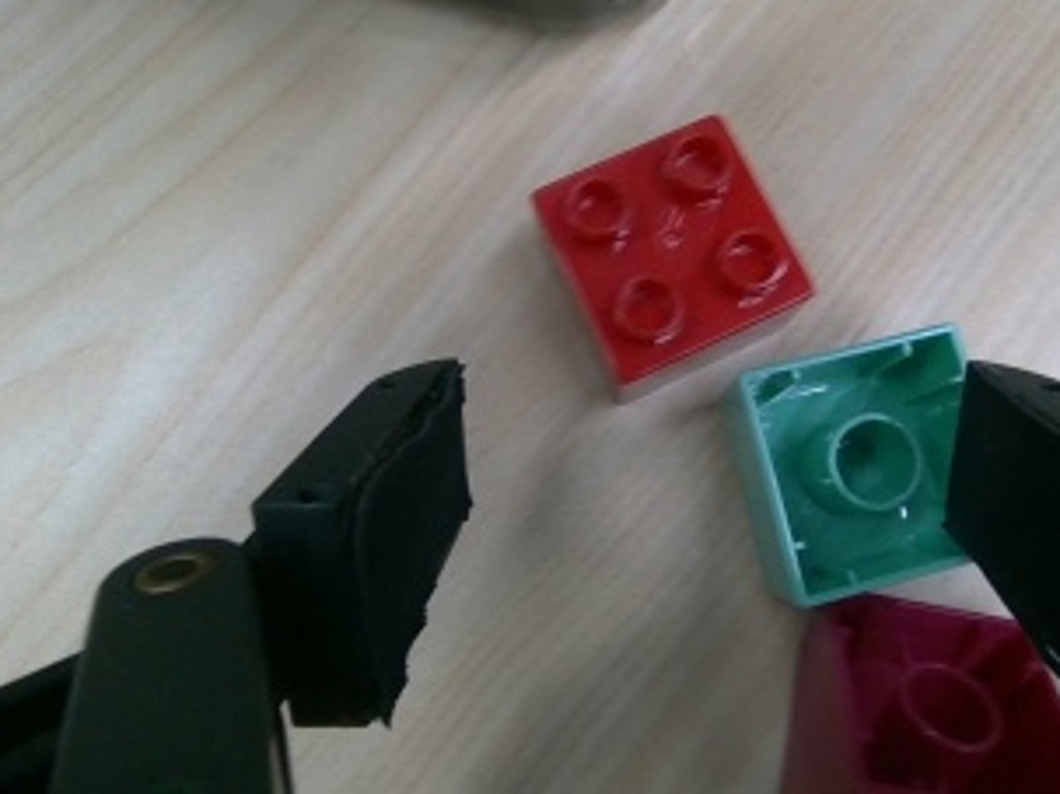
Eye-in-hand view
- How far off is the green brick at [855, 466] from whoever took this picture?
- about 4.0 inches
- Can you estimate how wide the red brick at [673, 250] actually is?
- about 1.2 inches
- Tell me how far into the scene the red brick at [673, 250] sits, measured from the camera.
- about 4.3 inches
